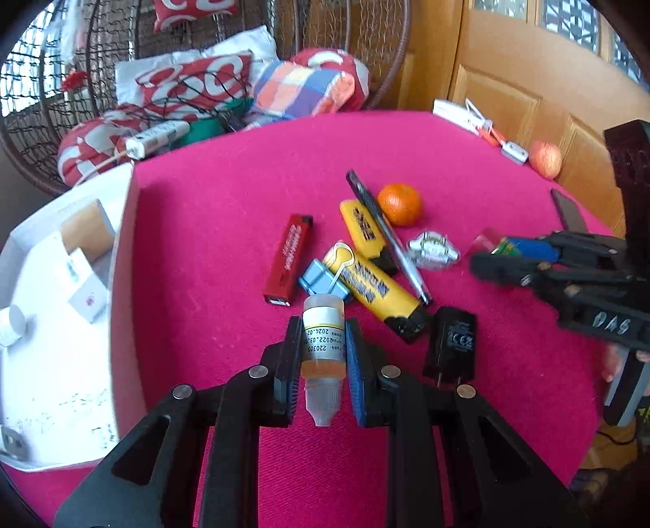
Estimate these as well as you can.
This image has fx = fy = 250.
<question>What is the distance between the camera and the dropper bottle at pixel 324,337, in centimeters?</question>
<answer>It's 10.4 cm away.</answer>
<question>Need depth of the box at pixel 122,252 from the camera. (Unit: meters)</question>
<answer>Around 0.144 m.</answer>
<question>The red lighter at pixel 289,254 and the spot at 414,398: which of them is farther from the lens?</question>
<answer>I think the red lighter at pixel 289,254.</answer>
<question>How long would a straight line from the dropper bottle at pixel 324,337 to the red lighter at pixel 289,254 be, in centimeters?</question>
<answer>roughly 8.0 cm</answer>
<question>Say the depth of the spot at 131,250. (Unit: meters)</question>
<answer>Roughly 0.173 m.</answer>
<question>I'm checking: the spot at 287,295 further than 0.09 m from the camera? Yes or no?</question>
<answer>yes</answer>
